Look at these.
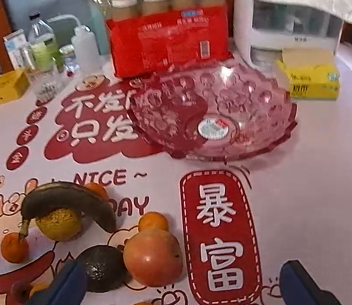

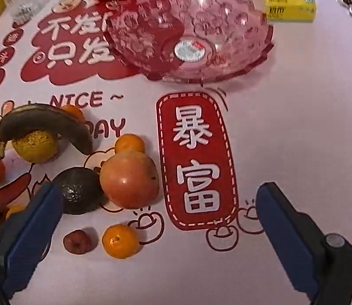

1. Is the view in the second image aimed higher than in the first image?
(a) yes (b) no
(b)
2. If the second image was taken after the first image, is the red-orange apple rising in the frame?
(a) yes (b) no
(a)
